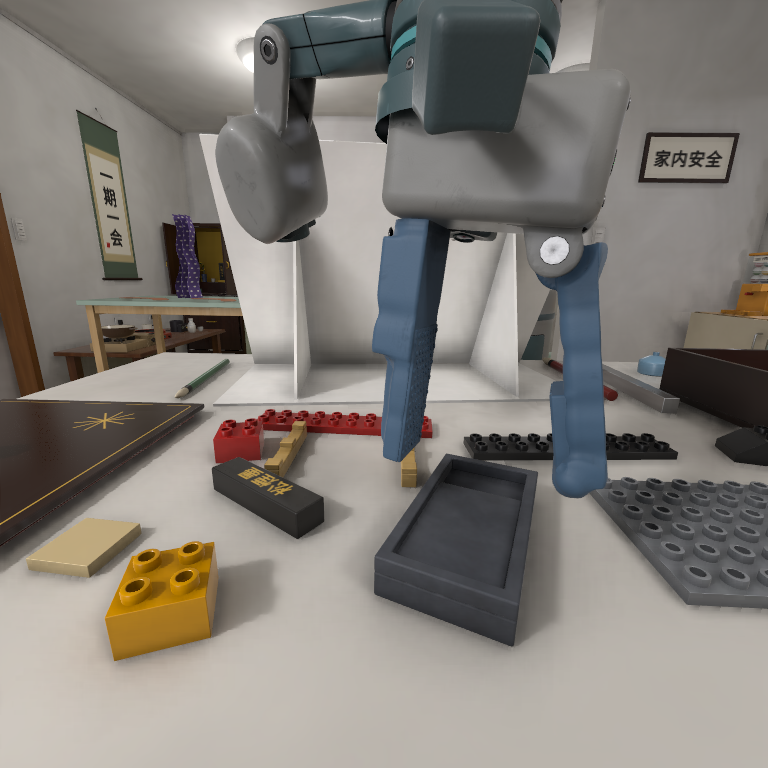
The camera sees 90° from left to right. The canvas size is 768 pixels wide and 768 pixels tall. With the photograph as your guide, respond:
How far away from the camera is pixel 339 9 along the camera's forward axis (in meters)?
0.159

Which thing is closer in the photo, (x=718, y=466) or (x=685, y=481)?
(x=685, y=481)

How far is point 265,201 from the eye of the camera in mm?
199

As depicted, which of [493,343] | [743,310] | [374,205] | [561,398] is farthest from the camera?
[743,310]

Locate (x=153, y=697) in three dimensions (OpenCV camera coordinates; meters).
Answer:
(-0.074, 0.101, 0.123)

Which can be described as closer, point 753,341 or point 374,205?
point 374,205

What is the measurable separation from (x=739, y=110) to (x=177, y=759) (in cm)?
340.8

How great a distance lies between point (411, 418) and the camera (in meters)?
0.189

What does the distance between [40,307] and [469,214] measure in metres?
3.407

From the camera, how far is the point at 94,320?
2068mm

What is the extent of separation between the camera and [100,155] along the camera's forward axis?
305.6cm

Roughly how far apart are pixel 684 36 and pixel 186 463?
3.249 m

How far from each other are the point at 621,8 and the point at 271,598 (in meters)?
3.182

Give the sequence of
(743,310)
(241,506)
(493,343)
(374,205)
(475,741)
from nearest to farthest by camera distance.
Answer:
(475,741), (241,506), (374,205), (493,343), (743,310)

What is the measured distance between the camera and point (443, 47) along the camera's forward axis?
0.271ft

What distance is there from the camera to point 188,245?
2390mm

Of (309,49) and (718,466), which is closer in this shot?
(309,49)

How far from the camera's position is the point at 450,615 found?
0.492ft

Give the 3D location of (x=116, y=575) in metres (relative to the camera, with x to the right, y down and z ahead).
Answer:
(-0.121, 0.087, 0.173)

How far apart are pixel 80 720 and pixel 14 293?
325.1cm

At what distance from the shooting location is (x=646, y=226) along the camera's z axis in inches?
93.41

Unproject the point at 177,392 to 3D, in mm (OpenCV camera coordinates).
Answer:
(-228, 9, 422)

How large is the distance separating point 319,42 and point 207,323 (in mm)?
4575
